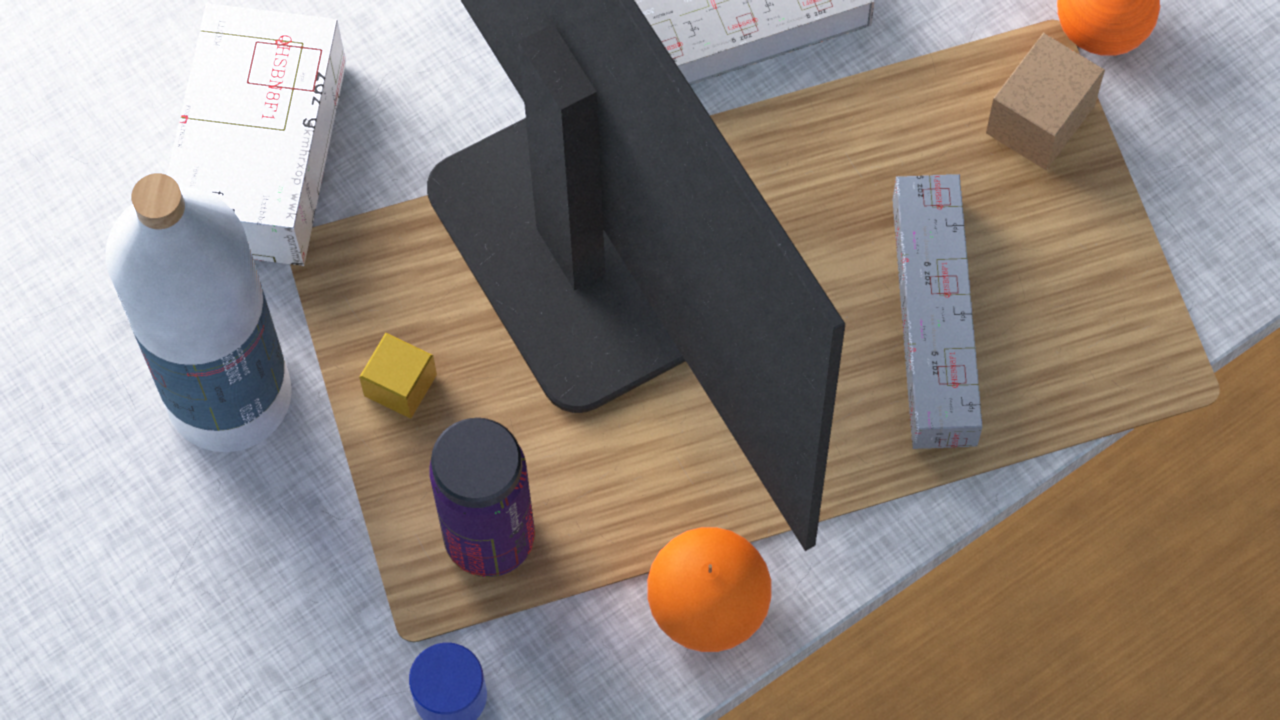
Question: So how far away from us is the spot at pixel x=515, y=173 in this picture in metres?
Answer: 2.09

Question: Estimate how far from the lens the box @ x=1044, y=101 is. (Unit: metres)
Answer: 2.06

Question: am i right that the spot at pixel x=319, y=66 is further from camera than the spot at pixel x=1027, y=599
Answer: No.

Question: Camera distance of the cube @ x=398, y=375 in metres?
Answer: 2.00

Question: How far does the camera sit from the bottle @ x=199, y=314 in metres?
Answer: 1.82

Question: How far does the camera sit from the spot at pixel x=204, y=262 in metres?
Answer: 1.80

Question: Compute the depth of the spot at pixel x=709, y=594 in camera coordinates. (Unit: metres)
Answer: 1.91

